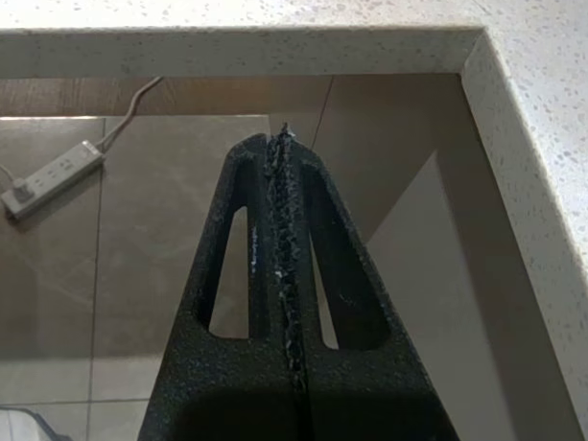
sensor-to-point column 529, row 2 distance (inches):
12.9
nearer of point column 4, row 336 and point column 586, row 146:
point column 586, row 146
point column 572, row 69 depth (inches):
12.1
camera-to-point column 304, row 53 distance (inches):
12.7
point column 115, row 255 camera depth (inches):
44.3
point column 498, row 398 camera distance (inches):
16.0
